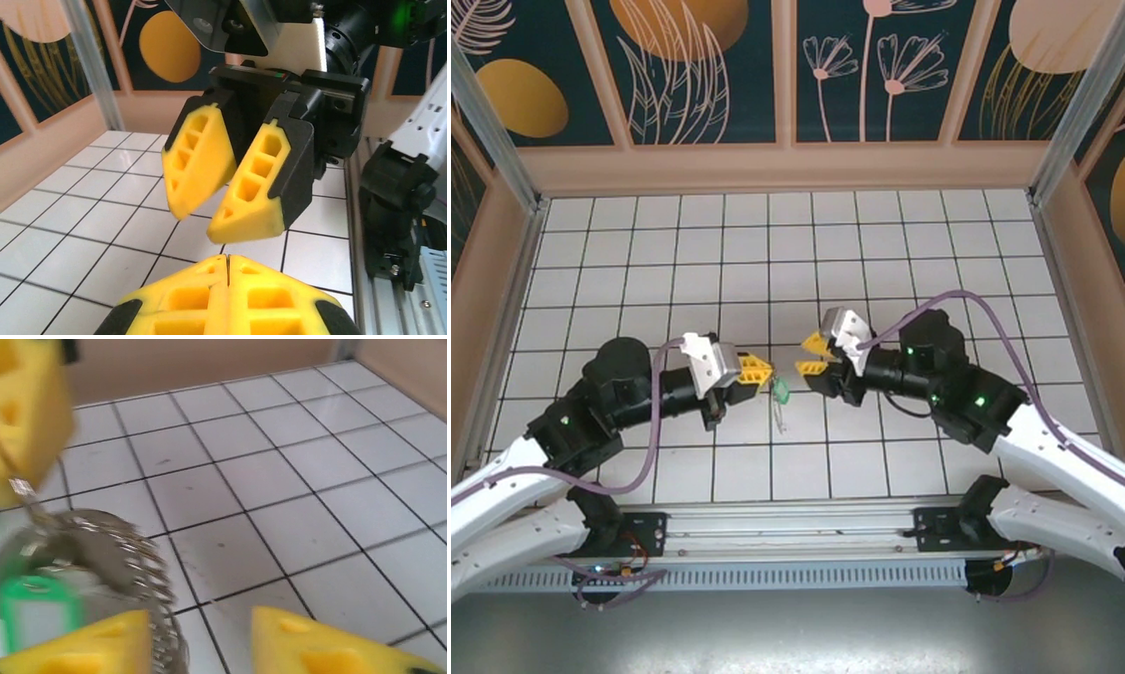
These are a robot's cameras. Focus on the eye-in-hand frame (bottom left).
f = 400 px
The keys located at (36, 586) sits 45 millimeters from the gripper's fingertips.
